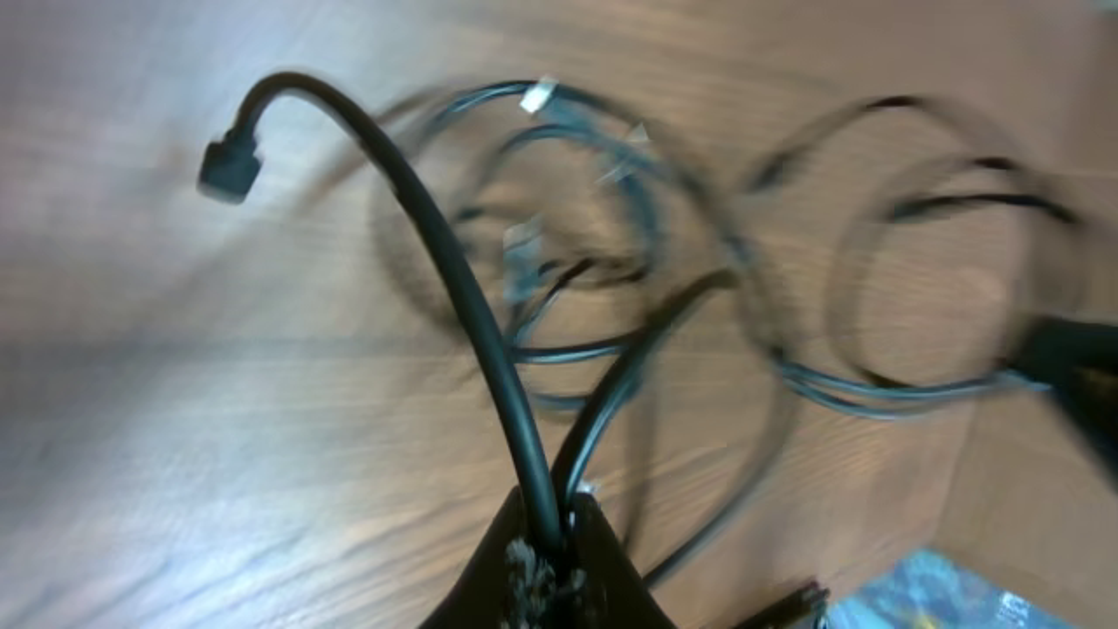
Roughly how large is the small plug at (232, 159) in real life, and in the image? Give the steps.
Real size ≈ 2.4 cm
Edges: (218, 199), (242, 135)
Size in pixels = √((242 − 218)² + (199 − 135)²) = 68 px
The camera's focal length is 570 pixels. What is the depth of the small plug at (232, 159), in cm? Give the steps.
Distance from the camera = focal length × real size ÷ size in pixels = 570 × 2.4 ÷ 68 = 20.1 cm
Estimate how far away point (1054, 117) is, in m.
0.726
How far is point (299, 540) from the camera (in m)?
0.248
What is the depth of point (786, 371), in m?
0.471
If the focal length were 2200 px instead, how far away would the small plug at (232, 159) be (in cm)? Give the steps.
Distance from the camera = focal length × real size ÷ size in pixels = 2200 × 2.4 ÷ 68 = 77.6 cm
